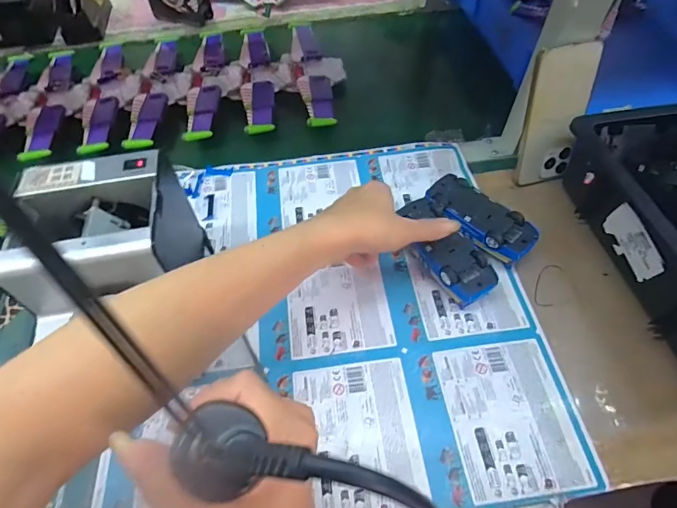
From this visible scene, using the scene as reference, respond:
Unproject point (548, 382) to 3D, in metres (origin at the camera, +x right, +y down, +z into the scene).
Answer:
(0.201, 0.123, 0.391)

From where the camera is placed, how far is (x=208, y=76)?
26.62 inches

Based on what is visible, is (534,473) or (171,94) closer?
(534,473)

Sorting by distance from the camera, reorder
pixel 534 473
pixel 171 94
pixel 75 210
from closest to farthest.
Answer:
pixel 534 473 → pixel 75 210 → pixel 171 94

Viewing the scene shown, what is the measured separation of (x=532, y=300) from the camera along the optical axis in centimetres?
44.4

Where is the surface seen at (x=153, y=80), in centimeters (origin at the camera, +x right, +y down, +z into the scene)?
(-30.6, -28.6, 67.6)

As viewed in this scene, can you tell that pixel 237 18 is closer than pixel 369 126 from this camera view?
Yes

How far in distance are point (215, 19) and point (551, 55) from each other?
675mm

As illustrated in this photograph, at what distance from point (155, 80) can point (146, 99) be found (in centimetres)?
6.3

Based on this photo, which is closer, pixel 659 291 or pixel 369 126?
pixel 659 291

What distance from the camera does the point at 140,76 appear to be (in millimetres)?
679

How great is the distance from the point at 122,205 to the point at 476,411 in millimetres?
390

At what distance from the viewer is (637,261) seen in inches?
16.95

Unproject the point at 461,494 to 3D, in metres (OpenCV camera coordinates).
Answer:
(0.102, 0.199, 0.338)

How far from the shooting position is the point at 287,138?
2.143 ft

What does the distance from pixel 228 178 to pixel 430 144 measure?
290 millimetres

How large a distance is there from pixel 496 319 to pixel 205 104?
0.512 meters

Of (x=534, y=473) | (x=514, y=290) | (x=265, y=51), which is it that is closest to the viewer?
(x=534, y=473)

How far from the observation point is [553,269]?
1.510ft

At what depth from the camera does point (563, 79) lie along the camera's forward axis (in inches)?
17.81

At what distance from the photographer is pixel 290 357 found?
41.5 centimetres

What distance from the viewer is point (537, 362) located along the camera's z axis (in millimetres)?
404

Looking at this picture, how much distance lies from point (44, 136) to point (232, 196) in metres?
0.303
